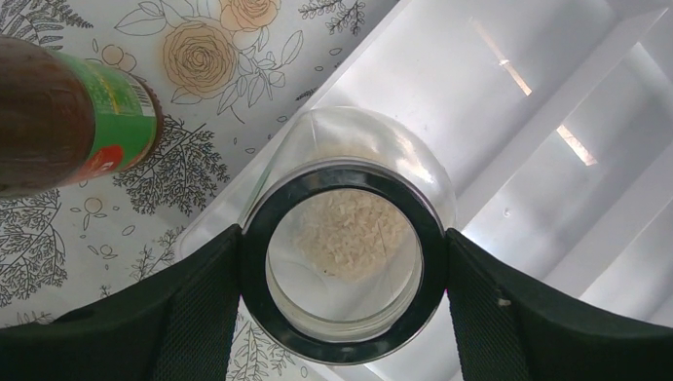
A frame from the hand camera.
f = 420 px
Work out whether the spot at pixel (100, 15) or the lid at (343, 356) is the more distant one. spot at pixel (100, 15)
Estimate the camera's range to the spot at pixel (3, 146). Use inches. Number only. 4.3
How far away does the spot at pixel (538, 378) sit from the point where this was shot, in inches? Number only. 2.9
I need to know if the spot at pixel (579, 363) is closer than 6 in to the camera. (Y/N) Y
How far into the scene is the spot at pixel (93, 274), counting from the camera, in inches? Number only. 9.3
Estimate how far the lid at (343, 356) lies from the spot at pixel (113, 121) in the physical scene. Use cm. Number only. 12.1
